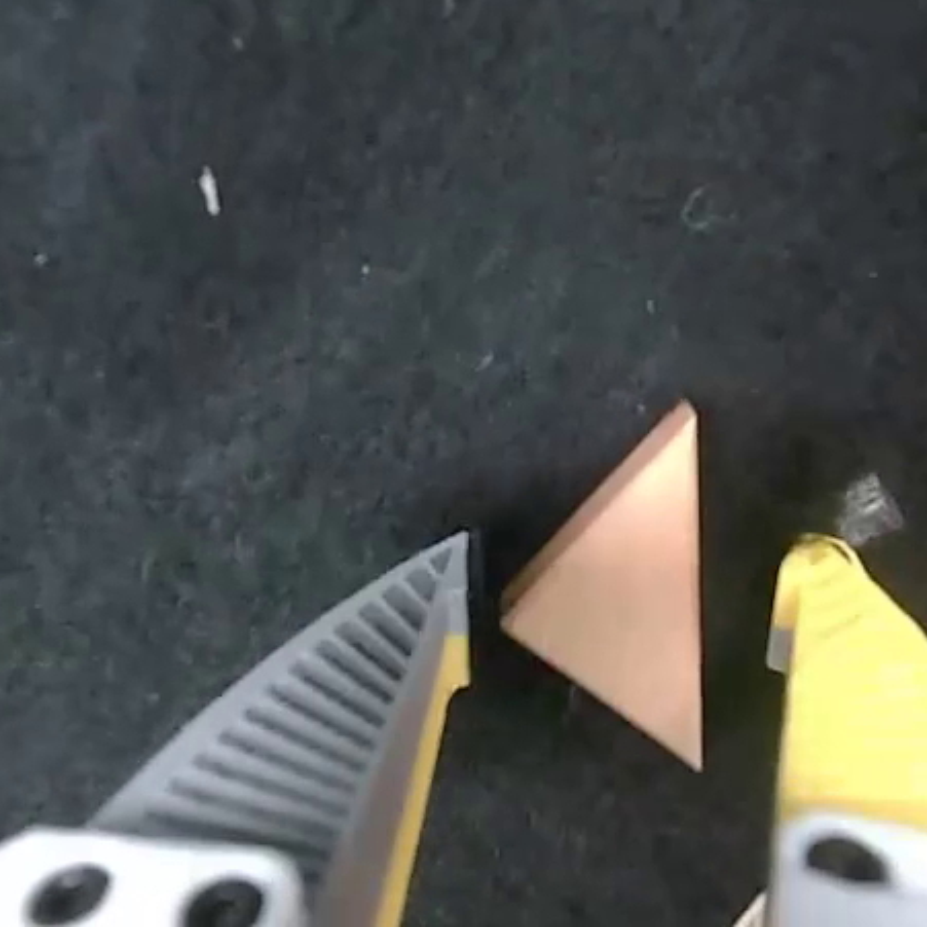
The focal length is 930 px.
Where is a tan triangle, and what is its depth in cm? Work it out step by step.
Location: (623, 607)
Edge pixels: (505, 589), (701, 585)
Span in pixels = sqrt((701 - 505)**2 + (589 - 585)**2) = 196 px
Real span ~ 2.5 cm
Depth = focal length * real span / span in pixels = 930 * 2.5 / 196 = 11.9 cm
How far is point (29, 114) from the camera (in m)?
0.098
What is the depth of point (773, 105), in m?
0.103
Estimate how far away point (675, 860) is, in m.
0.136
